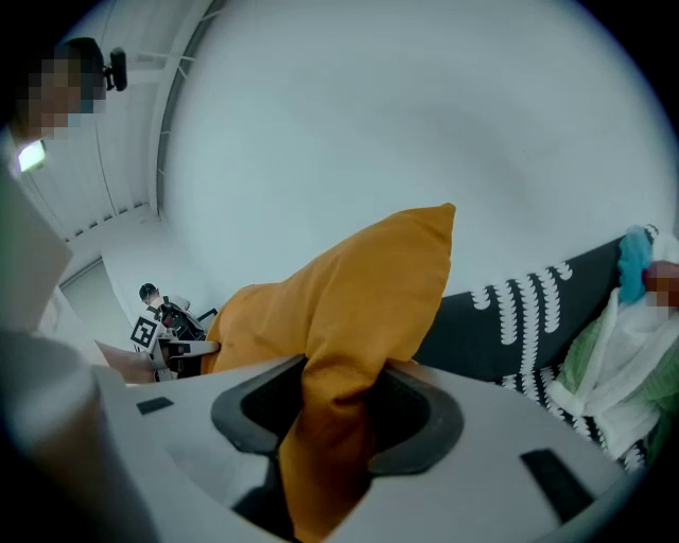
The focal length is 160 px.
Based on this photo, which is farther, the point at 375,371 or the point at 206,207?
the point at 206,207

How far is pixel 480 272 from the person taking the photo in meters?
0.362

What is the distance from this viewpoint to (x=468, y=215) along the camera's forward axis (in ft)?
1.078

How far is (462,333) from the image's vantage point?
1.235 ft

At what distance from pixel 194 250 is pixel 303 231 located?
143.5 centimetres

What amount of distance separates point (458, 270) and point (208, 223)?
4.638ft

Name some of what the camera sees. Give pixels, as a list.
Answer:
- pillow (371, 287)

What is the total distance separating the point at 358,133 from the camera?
35.6cm

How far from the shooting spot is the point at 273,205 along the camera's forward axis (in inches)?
23.93

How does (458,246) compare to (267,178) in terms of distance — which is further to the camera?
(267,178)

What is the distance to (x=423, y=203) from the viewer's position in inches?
14.59

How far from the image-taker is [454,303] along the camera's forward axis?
0.405 m

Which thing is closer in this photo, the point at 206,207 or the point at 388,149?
the point at 388,149

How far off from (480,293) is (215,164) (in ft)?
4.303

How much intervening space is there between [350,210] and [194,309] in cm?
225.2

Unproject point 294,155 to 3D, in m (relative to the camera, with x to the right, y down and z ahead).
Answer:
(-0.158, -0.400, 0.465)

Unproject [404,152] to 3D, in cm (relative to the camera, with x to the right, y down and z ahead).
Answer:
(16.1, -30.4, 33.3)

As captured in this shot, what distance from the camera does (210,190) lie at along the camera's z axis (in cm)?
77.8
